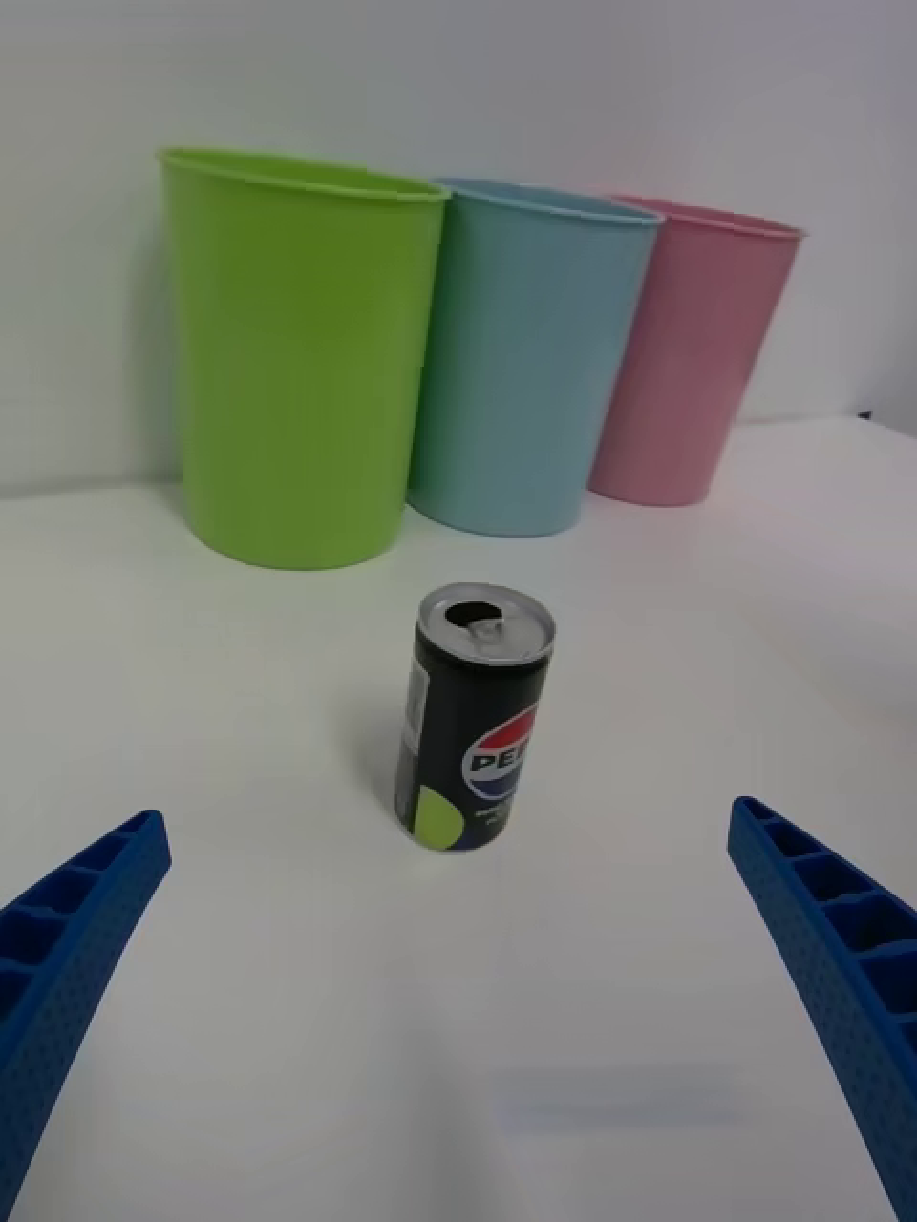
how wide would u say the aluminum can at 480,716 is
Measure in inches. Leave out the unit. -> 2.0
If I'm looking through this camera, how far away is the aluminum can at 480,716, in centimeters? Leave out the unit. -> 27.3
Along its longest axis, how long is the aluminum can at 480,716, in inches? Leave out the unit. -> 4.4
